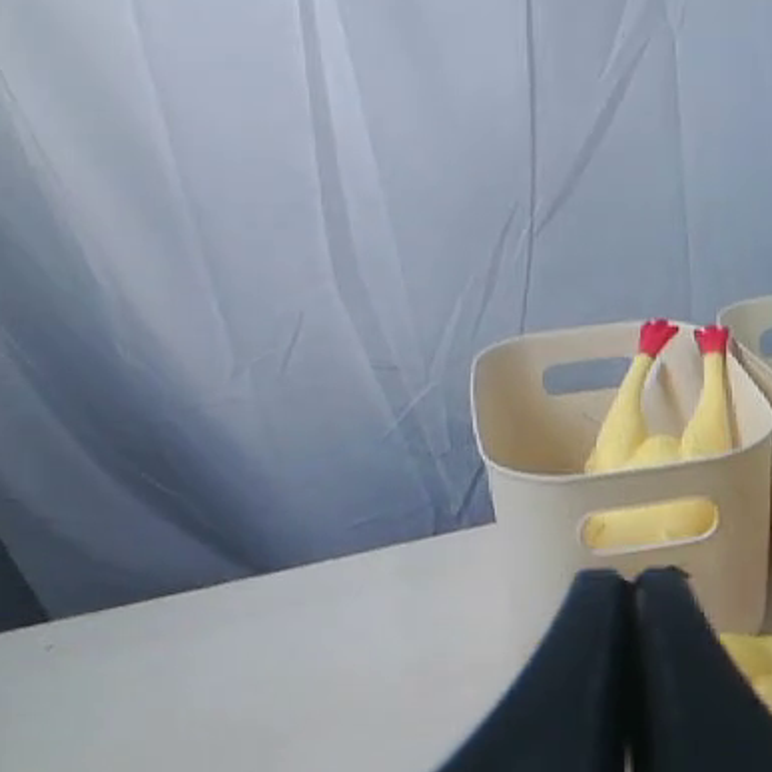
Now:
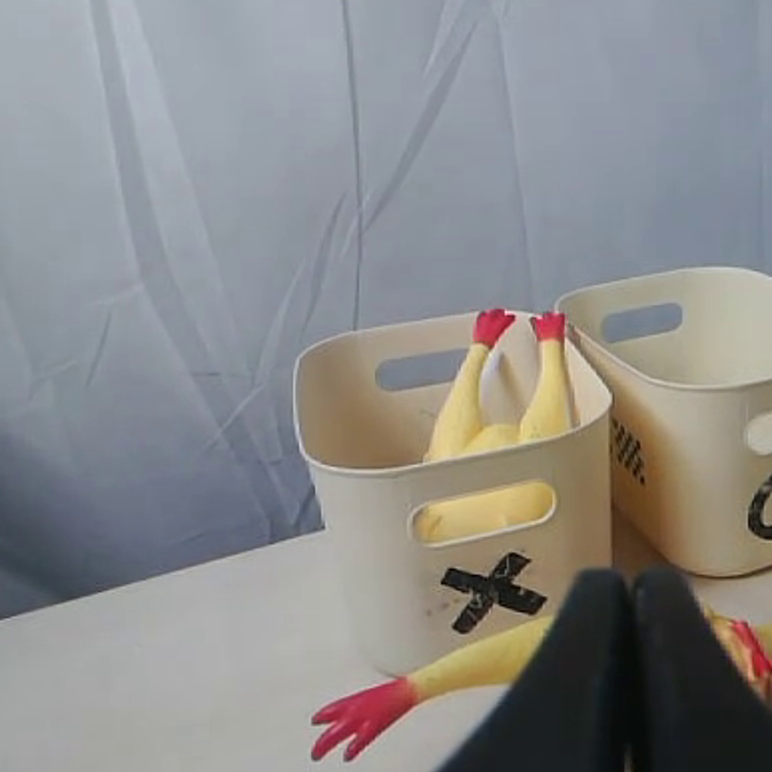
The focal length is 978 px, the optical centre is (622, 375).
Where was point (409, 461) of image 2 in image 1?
[576, 468]
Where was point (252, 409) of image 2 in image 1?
[423, 403]
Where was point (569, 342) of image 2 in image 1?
[732, 356]
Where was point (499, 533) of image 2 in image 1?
[661, 546]
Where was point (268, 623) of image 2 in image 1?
[435, 611]
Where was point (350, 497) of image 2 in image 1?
[522, 501]
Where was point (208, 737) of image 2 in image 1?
[382, 716]
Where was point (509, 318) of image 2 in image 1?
[673, 329]
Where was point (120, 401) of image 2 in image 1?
[307, 390]
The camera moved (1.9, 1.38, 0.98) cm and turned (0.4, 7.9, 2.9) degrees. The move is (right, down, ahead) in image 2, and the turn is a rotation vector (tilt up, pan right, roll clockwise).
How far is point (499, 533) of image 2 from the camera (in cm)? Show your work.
Match in image 1: (661, 546)
Lens distortion: small
With the camera's turn undone = (661, 546) rotated by (-0.4, -7.9, -2.9) degrees = (535, 555)
Shift in x = 535 − 499 = 36 px
Pixels from centre = 535 − 622 = -87 px
Depth = (focal length × move right − pixels from centre × move ahead) / shift = (978 × 1.9 − (-87) × 0.98) / 36 = (1858.2 − (-85.26)) / 36 = 1943.46 / 36 = 54.0 cm
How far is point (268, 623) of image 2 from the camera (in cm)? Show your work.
Match in image 1: (435, 611)
Lens distortion: small
With the camera's turn undone = (435, 611) rotated by (-0.4, -7.9, -2.9) degrees = (303, 640)
Shift in x = 303 − 268 = 35 px
Pixels from centre = 303 − 622 = -319 px
Depth = (focal length × move right − pixels from centre × move ahead) / shift = (978 × 1.9 − (-319) × 0.98) / 35 = (1858.2 − (-312.62)) / 35 = 2170.82 / 35 = 62.0 cm
